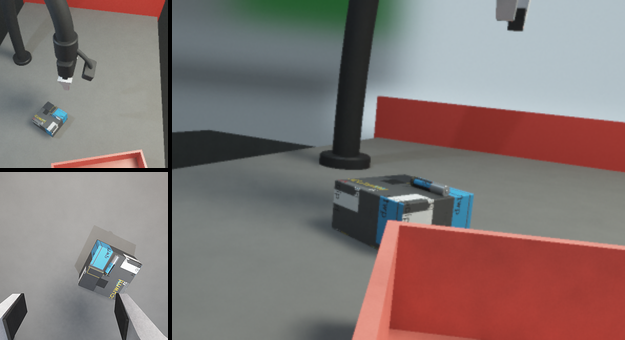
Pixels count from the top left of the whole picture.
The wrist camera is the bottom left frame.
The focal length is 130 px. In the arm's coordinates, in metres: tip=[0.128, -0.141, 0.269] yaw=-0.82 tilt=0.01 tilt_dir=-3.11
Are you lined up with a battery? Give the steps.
Battery: pixel (111, 265)
Going straight down, the gripper lands at: (80, 235)
Offset right in the picture ~ 0.061 m
Offset up in the picture ~ -0.043 m
Picture right, in the arm's axes = (cos(yaw), sin(yaw)) = (cos(-0.82), sin(-0.82)) = (0.682, -0.731)
Picture up, in the arm's axes = (-sin(yaw), cos(yaw)) = (0.731, 0.682)
Move = offset right * picture right + offset up * picture up = 0.061 * (0.682, -0.731) + (-0.043) * (0.731, 0.682) = (0.010, -0.074) m
Target = tip + move = (0.128, -0.141) + (0.010, -0.074) = (0.138, -0.215) m
Length of the move = sqrt(0.010**2 + (-0.074)**2) = 0.075 m
Lined up (within 0.02 m)? 0.075 >= 0.02, so no
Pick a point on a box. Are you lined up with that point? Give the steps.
Box: pixel (116, 276)
Going straight down, the gripper lands at: (80, 235)
Offset right in the picture ~ 0.075 m
Offset up in the picture ~ -0.074 m
Picture right, in the arm's axes = (cos(yaw), sin(yaw)) = (cos(-0.82), sin(-0.82)) = (0.682, -0.731)
Picture up, in the arm's axes = (-sin(yaw), cos(yaw)) = (0.731, 0.682)
Move = offset right * picture right + offset up * picture up = 0.075 * (0.682, -0.731) + (-0.074) * (0.731, 0.682) = (-0.003, -0.105) m
Target = tip + move = (0.128, -0.141) + (-0.003, -0.105) = (0.125, -0.246) m
Length of the move = sqrt((-0.003)**2 + (-0.105)**2) = 0.105 m
Lined up (within 0.02 m)? 0.105 >= 0.02, so no
